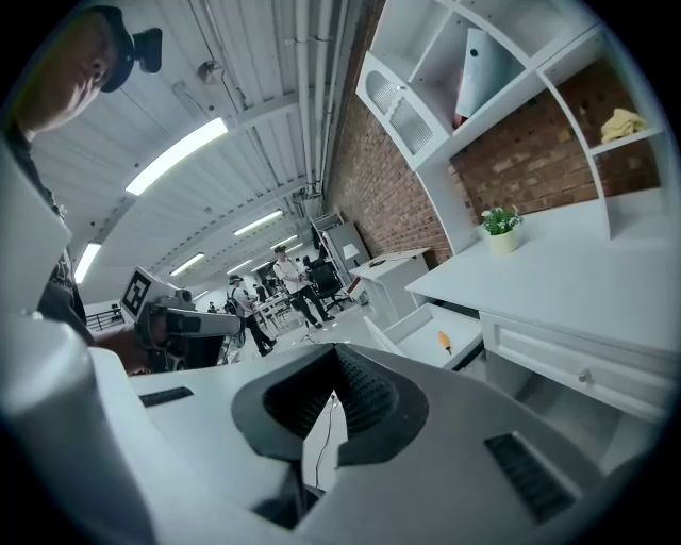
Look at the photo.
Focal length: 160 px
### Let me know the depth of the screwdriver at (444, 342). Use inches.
20.4

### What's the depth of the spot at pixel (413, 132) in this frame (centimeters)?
59.9

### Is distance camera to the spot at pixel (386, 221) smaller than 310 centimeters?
yes

